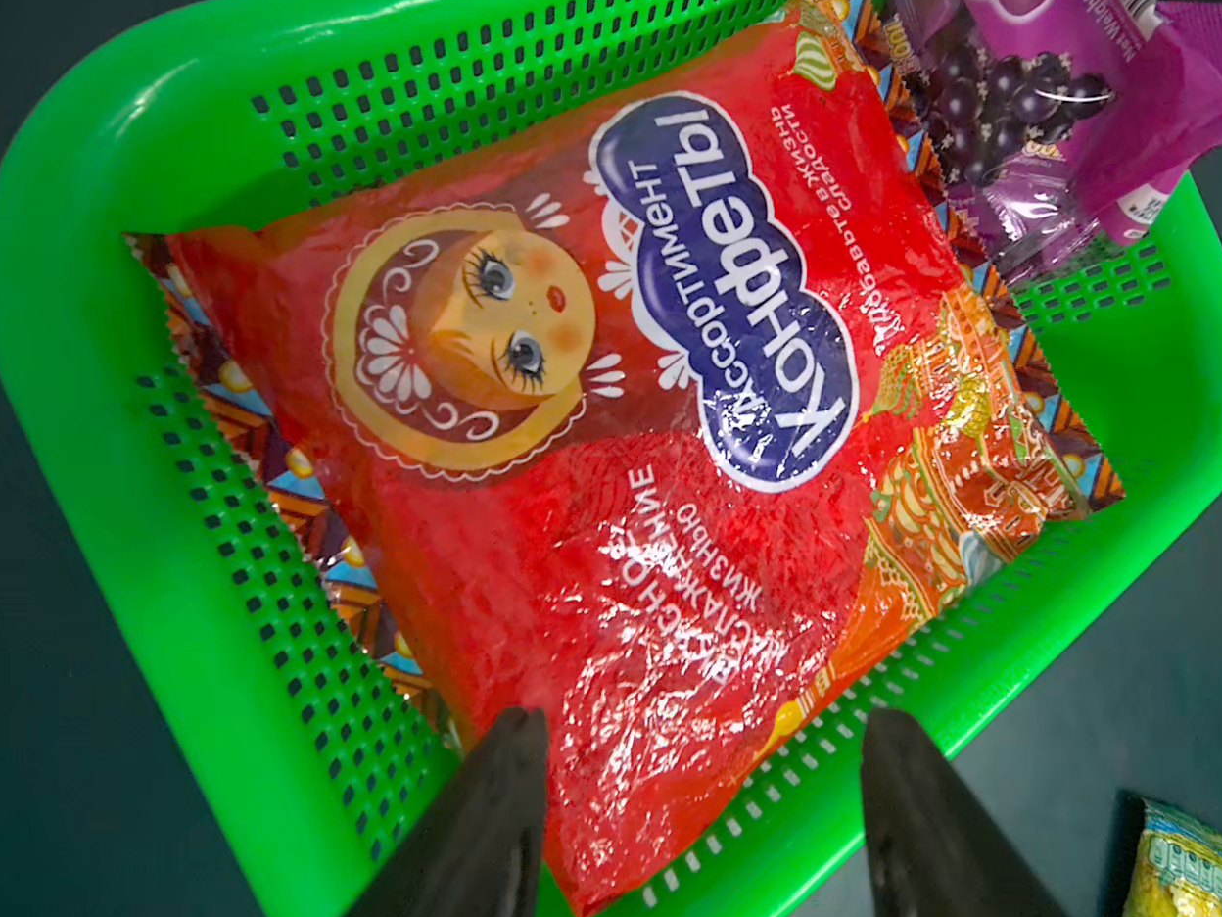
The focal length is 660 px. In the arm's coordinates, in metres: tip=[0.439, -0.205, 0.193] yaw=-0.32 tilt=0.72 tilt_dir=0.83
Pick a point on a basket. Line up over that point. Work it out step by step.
Basket: pixel (308, 86)
Spot straight below the gripper: (604, 641)
Error right in the picture ≈ -0.083 m
Error up in the picture ≈ 0.143 m
Picture right, in the arm's axes = (cos(yaw), sin(yaw)) = (cos(-0.32), sin(-0.32)) = (0.949, -0.315)
Picture up, in the arm's axes = (-sin(yaw), cos(yaw)) = (0.315, 0.949)
Move = error right · picture right + error up · picture up = -0.083 · (0.949, -0.315) + 0.143 · (0.315, 0.949) = (-0.034, 0.162) m
Target = tip + move = (0.439, -0.205) + (-0.034, 0.162) = (0.405, -0.043) m
Distance to move = √((-0.034)² + 0.162²) = 0.166 m
Lined up before moving (within 0.02 m)? 0.166 ≥ 0.02, so no
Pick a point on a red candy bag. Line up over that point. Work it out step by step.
Red candy bag: pixel (622, 363)
Spot straight below the gripper: (604, 641)
Error right in the picture ≈ 0.004 m
Error up in the picture ≈ 0.069 m
Picture right, in the arm's axes = (cos(yaw), sin(yaw)) = (cos(-0.32), sin(-0.32)) = (0.949, -0.315)
Picture up, in the arm's axes = (-sin(yaw), cos(yaw)) = (0.315, 0.949)
Move = error right · picture right + error up · picture up = 0.004 · (0.949, -0.315) + 0.069 · (0.315, 0.949) = (0.026, 0.064) m
Target = tip + move = (0.439, -0.205) + (0.026, 0.064) = (0.465, -0.141) m
Distance to move = √(0.026² + 0.064²) = 0.069 m
Lined up before moving (within 0.02 m)? 0.069 ≥ 0.02, so no
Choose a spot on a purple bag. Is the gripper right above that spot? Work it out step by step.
Purple bag: pixel (1079, 82)
Spot straight below the gripper: (604, 641)
Error right in the picture ≈ 0.155 m
Error up in the picture ≈ 0.164 m
Picture right, in the arm's axes = (cos(yaw), sin(yaw)) = (cos(-0.32), sin(-0.32)) = (0.949, -0.315)
Picture up, in the arm's axes = (-sin(yaw), cos(yaw)) = (0.315, 0.949)
Move = error right · picture right + error up · picture up = 0.155 · (0.949, -0.315) + 0.164 · (0.315, 0.949) = (0.199, 0.107) m
Target = tip + move = (0.439, -0.205) + (0.199, 0.107) = (0.638, -0.098) m
Distance to move = √(0.199² + 0.107²) = 0.226 m
Lined up (within 0.02 m)? 0.226 ≥ 0.02, so no
